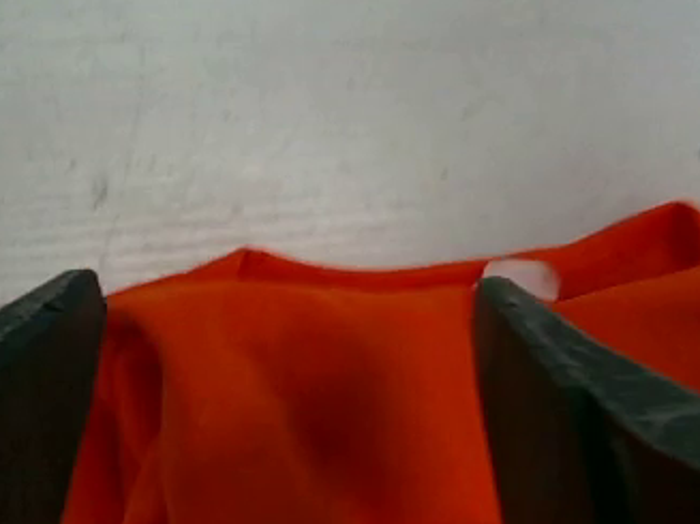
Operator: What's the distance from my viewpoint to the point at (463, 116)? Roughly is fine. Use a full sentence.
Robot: The point at (463, 116) is at a depth of 10in.
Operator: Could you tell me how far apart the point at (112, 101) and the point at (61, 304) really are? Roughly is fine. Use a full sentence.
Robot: From the point at (112, 101) to the point at (61, 304) it is 4in.
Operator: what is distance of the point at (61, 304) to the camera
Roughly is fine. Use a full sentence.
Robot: From where the picture was taken, the point at (61, 304) is about 5in away.
